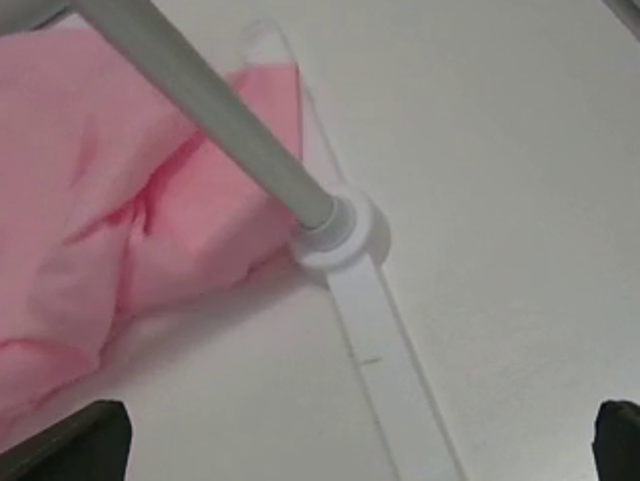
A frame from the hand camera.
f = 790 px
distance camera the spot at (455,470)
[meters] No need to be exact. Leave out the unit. 0.38
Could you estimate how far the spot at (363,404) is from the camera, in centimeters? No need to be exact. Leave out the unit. 43
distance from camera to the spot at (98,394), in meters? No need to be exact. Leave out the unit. 0.50
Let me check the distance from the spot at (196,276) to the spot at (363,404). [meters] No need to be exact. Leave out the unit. 0.13
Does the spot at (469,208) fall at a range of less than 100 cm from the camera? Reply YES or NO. YES
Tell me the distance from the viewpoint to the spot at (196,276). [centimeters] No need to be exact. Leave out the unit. 48
